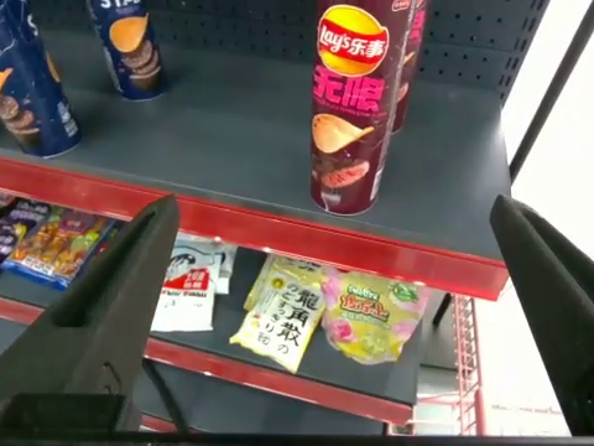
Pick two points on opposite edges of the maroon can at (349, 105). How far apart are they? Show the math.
True size ≈ 6.1 cm
Endpoints: (313, 104), (394, 108)
Apparent size = √((394 - 313)² + (108 - 104)²) = 81 px
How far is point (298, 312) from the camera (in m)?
0.755
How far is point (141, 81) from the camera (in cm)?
49.9
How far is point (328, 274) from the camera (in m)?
0.657
